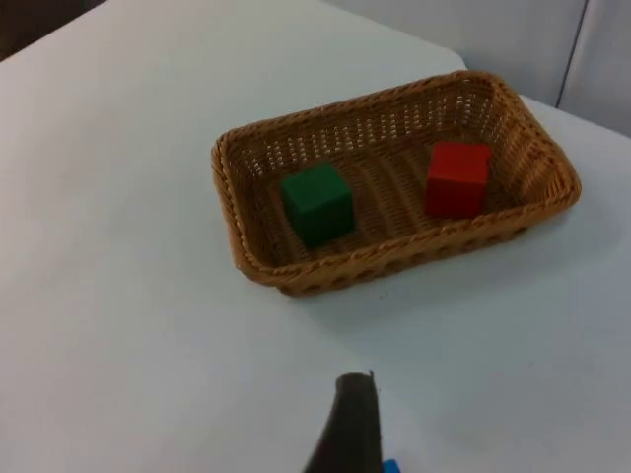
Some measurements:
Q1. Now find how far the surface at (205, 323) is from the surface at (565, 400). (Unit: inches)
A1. Roughly 11.5 in.

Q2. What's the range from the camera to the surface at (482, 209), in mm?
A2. It's 541 mm away.

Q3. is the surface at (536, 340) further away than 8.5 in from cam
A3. yes

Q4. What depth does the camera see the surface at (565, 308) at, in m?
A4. I'd estimate 0.497 m.

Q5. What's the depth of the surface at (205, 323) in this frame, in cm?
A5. Around 52.0 cm.

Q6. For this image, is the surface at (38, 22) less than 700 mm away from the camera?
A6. no

